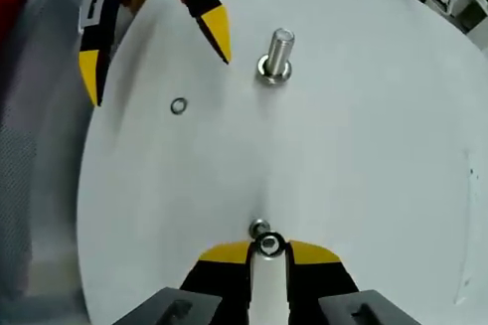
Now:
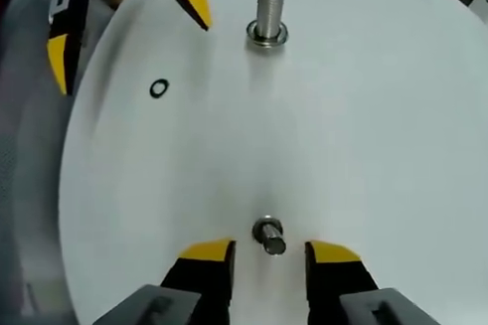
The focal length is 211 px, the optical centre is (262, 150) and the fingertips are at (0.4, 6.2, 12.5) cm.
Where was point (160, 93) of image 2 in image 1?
[179, 111]
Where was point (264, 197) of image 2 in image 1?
[260, 205]
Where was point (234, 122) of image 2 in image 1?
[241, 144]
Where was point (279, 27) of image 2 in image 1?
[285, 65]
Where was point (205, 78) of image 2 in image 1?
[220, 101]
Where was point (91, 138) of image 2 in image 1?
[113, 143]
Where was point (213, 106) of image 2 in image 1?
[224, 128]
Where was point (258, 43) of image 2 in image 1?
[267, 78]
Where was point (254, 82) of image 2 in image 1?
[261, 111]
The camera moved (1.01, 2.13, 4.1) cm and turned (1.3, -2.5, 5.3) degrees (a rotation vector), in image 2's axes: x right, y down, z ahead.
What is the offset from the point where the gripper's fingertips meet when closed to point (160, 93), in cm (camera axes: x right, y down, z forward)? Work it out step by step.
Same point in image 1: (179, 111)
Lens distortion: too large to triangulate
Depth by eye ≈ 16.1 cm
Right of the camera ≈ -8.7 cm
Down from the camera ≈ -4.9 cm
From the fingertips = (right, down, depth) − fingertips = (-8.7, -4.9, 16.1) − (0.4, 6.2, 12.5) = (-9.1, -11.1, 3.6) cm
Would closing now pinch that exact spot? no
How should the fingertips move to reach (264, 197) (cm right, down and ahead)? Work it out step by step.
Same point in image 1: (260, 205)
Lens distortion: too large to triangulate
Depth by eye ≈ 14.4 cm
Right of the camera = (x − centre x) × depth ÷ focal length = (264 − 262) × 14.4 ÷ 211 = 0.1 cm
Down from the camera = (y − centre y) × depth ÷ focal length = (197 − 150) × 14.4 ÷ 211 = 3.2 cm
From the fingertips = (right, down, depth) − fingertips = (0.1, 3.2, 14.4) − (0.4, 6.2, 12.5) = (-0.3, -3.0, 1.9) cm
Would closing now pinch that exact spot? no
